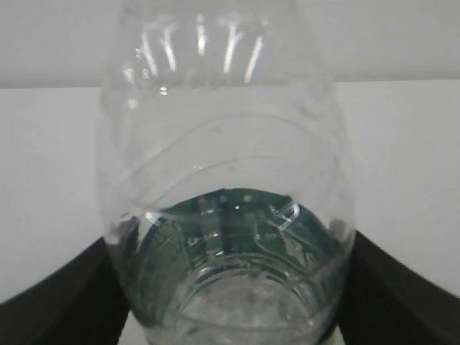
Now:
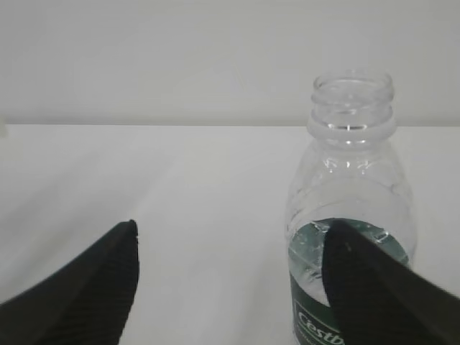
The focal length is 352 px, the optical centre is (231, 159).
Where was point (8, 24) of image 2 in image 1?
out of view
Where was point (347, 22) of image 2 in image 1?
out of view
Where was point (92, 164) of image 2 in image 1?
out of view
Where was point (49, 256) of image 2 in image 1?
out of view
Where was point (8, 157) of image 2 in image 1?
out of view
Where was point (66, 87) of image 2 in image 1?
out of view
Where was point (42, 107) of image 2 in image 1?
out of view
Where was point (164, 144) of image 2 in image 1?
[43, 108]
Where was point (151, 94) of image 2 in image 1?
[23, 44]
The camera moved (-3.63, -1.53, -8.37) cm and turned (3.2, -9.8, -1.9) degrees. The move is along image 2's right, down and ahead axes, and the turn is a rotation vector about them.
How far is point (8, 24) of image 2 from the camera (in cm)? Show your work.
Same point in image 1: out of view, so can't triangulate
Depth ≈ 49.9 cm
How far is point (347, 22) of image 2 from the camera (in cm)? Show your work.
Same point in image 1: out of view, so can't triangulate
Depth ≈ 38.2 cm
